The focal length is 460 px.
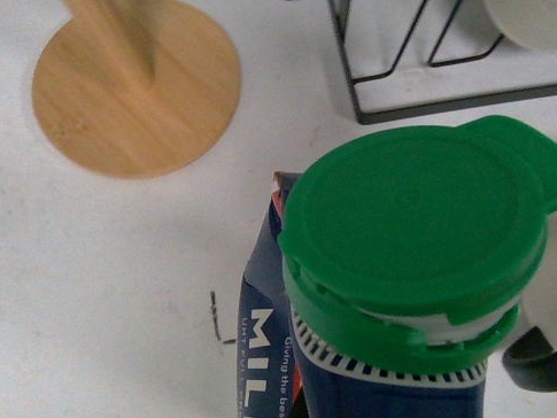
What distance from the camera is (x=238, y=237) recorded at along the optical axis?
0.270 metres

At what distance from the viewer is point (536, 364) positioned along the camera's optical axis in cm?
18.8

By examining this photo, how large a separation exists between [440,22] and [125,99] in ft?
0.698

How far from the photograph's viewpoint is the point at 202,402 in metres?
0.244

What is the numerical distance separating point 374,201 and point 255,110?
24.2 centimetres

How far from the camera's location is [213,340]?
0.253 m

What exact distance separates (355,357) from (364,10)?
0.986ft

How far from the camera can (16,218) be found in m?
0.279

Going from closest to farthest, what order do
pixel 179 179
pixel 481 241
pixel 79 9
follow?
pixel 481 241 → pixel 79 9 → pixel 179 179

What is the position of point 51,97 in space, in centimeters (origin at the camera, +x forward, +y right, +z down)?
(28.7, -13.7, -6.8)

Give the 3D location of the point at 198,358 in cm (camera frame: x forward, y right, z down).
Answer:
(25.1, -4.4, 8.2)

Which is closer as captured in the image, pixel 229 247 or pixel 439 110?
pixel 229 247

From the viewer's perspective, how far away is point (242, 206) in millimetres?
276

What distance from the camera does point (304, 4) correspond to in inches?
12.50

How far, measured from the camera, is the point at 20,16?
12.61 inches

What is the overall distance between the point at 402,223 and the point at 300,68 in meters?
0.261

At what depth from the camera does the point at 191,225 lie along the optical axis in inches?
10.75

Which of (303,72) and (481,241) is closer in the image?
(481,241)

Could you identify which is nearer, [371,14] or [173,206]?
[173,206]

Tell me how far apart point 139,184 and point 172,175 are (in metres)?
0.020

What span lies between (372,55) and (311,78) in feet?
0.143

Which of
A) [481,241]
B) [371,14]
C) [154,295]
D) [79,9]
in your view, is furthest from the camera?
[371,14]

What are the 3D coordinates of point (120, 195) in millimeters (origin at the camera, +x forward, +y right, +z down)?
(281, -95, -8)
